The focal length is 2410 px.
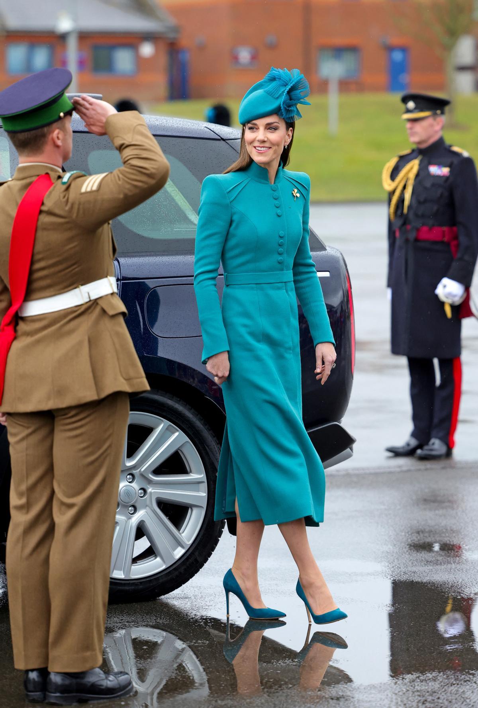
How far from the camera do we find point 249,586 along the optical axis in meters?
8.77

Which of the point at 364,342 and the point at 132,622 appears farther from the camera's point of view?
the point at 364,342

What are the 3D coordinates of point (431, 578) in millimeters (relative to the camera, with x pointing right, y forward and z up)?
(778, 9703, -904)

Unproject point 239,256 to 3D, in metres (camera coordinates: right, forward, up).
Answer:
(0.00, 8.41, 0.34)

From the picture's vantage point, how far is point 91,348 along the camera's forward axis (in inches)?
278

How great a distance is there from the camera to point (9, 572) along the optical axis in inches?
285

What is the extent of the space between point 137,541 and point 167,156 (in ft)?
6.25

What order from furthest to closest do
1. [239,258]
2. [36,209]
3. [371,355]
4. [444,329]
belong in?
[371,355] → [444,329] → [239,258] → [36,209]

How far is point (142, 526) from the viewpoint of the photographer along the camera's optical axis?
9086 millimetres

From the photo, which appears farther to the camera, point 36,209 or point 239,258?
point 239,258

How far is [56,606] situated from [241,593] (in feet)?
5.66

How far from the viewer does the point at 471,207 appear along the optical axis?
14187mm

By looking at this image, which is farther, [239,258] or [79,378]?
[239,258]

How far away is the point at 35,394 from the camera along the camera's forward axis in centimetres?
704

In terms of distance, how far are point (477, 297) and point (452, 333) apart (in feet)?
44.3

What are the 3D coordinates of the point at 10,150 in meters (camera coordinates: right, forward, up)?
(-0.88, 9.30, 0.79)

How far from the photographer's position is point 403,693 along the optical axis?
24.1 feet

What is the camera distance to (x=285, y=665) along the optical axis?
7.84m

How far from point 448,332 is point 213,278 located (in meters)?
6.40

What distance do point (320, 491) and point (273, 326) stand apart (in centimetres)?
68

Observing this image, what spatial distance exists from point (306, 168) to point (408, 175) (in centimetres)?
6329

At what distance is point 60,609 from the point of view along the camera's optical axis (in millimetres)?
7117

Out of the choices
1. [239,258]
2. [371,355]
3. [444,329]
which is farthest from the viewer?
[371,355]
